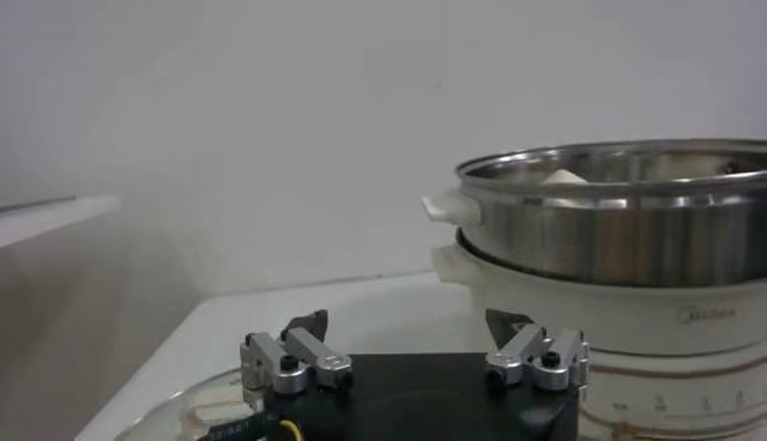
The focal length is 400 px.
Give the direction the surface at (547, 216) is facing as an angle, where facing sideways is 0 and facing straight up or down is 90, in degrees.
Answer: approximately 2°
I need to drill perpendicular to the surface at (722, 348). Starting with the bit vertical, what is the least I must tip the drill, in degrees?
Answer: approximately 87°
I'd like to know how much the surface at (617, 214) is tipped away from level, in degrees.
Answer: approximately 89°
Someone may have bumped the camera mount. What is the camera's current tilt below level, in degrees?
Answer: approximately 15°
